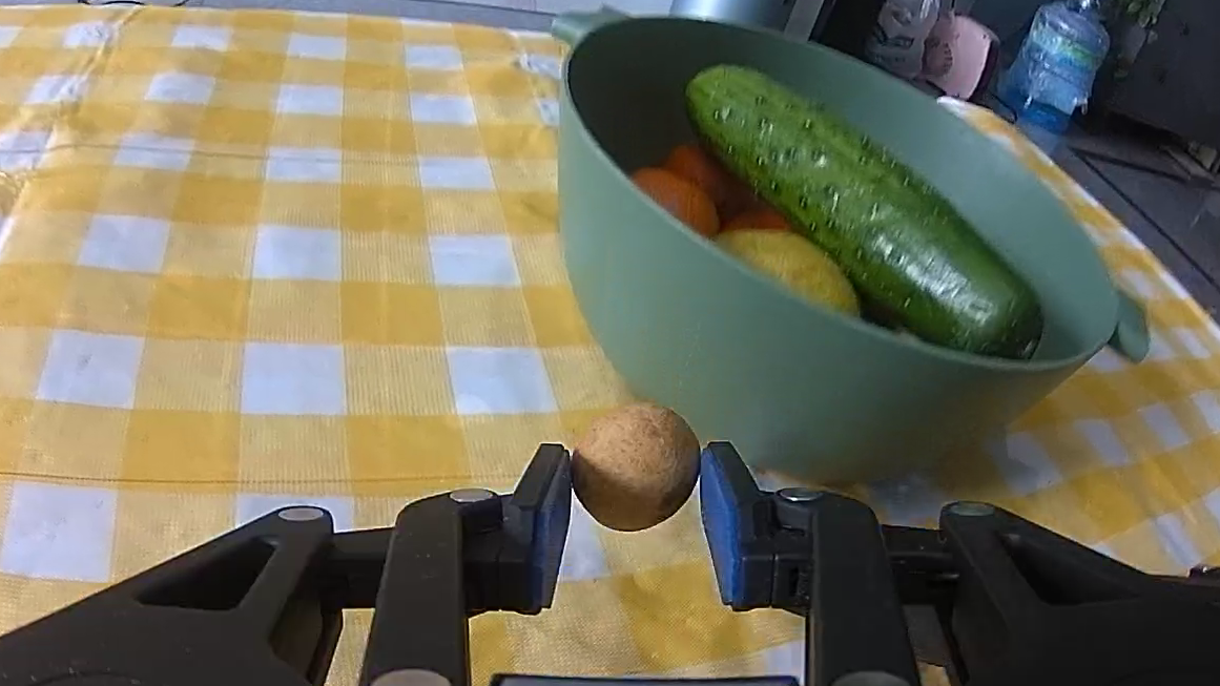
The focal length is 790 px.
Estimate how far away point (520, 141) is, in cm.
34.8
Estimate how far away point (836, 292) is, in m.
0.214
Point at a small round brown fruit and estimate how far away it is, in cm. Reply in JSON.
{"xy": [637, 454], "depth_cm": 14.6}
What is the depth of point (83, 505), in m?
0.152
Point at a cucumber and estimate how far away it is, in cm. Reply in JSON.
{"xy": [900, 241], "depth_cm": 21.0}
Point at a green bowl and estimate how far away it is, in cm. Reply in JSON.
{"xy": [818, 392], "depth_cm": 18.3}
